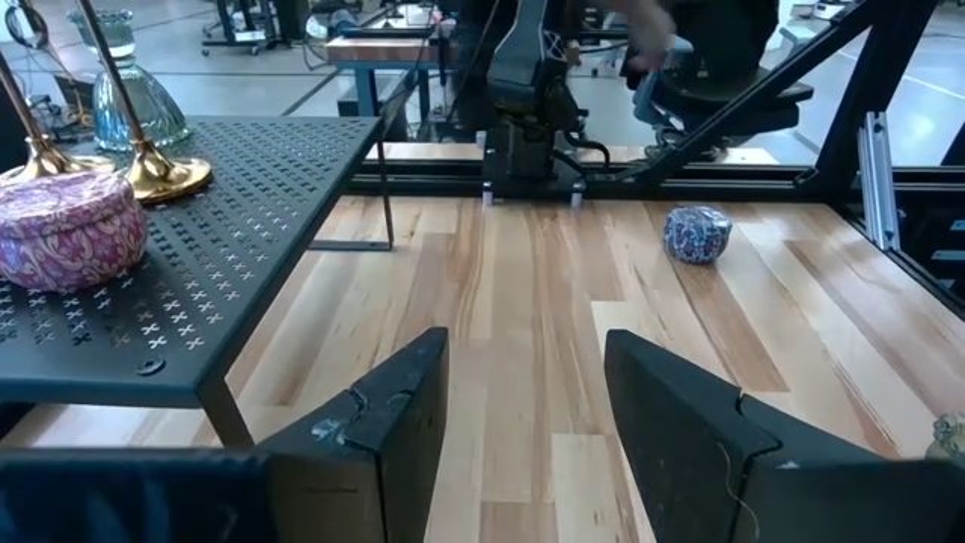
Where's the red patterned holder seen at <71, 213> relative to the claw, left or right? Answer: left
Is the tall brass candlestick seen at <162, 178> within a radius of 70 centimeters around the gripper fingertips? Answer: yes
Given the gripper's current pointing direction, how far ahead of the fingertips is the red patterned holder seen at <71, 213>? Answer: 10.9 centimeters
